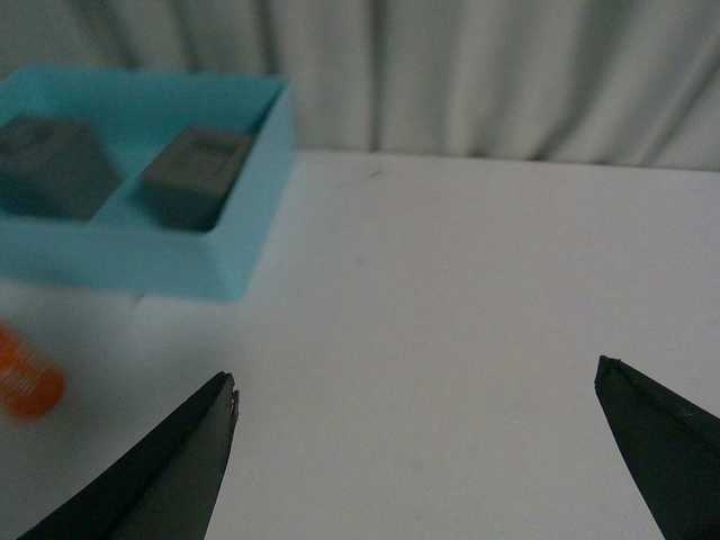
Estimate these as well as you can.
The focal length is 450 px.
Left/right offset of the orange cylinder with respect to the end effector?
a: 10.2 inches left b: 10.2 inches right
a: 10.2 inches left

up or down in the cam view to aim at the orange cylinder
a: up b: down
b: down

